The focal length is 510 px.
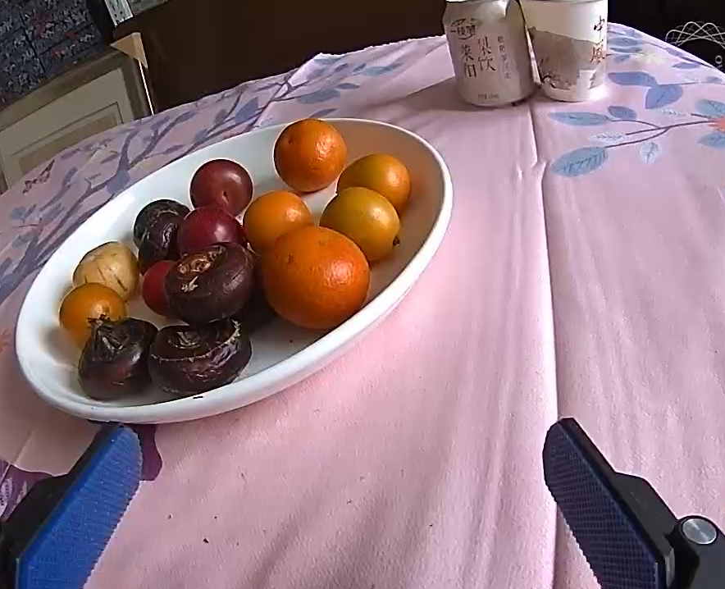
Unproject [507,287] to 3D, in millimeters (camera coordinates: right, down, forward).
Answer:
(64, -3, 219)

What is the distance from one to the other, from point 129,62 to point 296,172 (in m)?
1.053

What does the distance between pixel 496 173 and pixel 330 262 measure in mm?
145

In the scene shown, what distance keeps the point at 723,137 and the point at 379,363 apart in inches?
9.94

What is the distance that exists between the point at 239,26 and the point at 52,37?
62.1 centimetres

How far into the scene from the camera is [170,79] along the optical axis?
1128 mm

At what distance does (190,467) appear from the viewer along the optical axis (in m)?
0.190

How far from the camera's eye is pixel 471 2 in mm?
324

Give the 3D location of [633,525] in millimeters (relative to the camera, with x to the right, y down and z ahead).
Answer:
(46, 39, 70)

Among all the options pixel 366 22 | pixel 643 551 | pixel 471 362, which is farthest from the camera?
pixel 366 22

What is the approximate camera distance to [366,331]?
0.183 meters

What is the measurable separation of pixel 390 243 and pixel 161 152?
14.42 inches

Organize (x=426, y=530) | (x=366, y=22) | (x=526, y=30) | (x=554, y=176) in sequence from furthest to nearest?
(x=366, y=22) > (x=526, y=30) > (x=554, y=176) > (x=426, y=530)

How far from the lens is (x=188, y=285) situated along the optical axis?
0.196 meters

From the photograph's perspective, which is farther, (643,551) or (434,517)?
(434,517)

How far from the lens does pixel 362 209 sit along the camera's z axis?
0.766ft

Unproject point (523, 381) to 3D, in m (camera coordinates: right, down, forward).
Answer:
(0.060, 0.032, 0.180)

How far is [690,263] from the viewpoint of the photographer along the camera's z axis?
19.1 centimetres

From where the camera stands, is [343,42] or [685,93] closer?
[685,93]

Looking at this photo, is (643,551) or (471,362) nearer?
(643,551)

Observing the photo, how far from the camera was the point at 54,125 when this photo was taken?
1149mm

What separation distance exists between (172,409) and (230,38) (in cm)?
114.3

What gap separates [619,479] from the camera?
8.2cm
